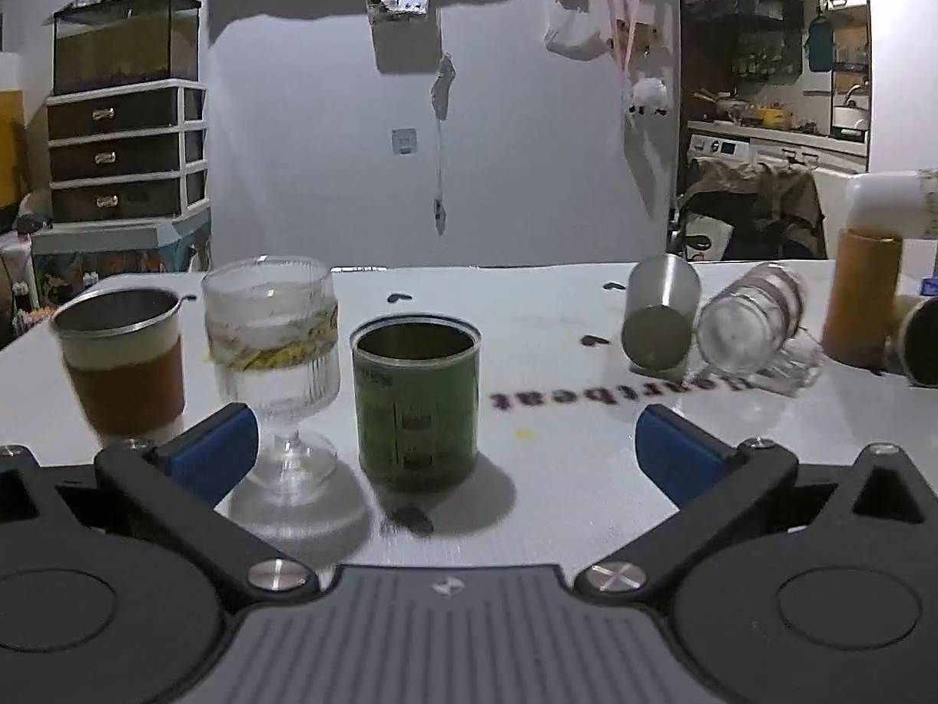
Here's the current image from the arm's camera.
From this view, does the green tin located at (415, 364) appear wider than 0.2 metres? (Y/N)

N.

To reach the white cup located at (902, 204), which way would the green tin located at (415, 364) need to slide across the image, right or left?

Right.

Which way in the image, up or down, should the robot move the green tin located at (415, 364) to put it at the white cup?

Up.

